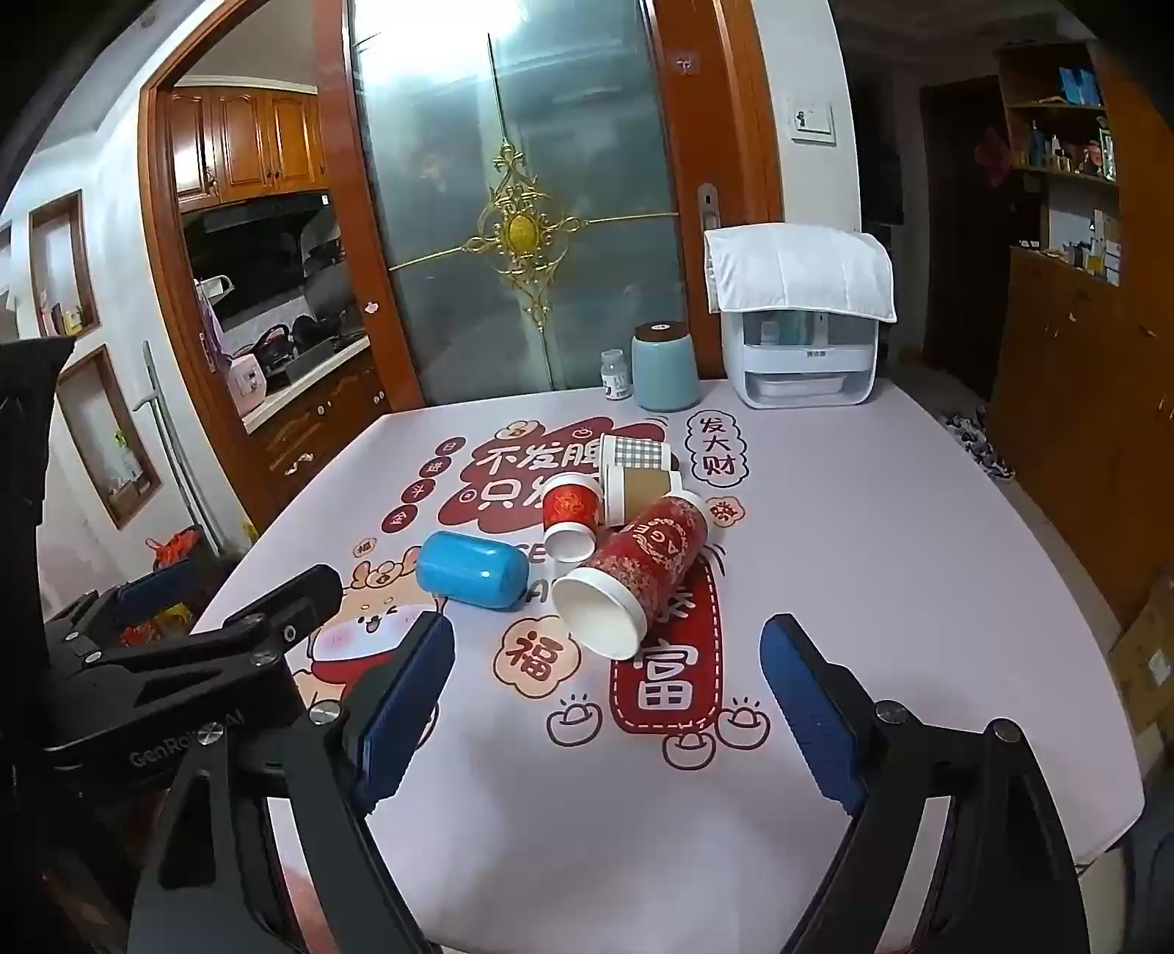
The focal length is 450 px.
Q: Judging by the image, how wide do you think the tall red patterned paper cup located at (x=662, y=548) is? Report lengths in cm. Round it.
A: about 7 centimeters
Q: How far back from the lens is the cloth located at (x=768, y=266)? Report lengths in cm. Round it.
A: about 57 centimeters
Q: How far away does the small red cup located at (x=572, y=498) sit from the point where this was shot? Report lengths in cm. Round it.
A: about 48 centimeters
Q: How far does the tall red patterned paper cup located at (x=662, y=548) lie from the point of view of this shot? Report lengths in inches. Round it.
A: about 15 inches
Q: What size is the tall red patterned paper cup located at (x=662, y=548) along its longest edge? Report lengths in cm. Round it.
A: about 17 centimeters
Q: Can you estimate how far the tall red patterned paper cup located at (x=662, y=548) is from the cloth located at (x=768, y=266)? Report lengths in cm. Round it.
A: about 47 centimeters
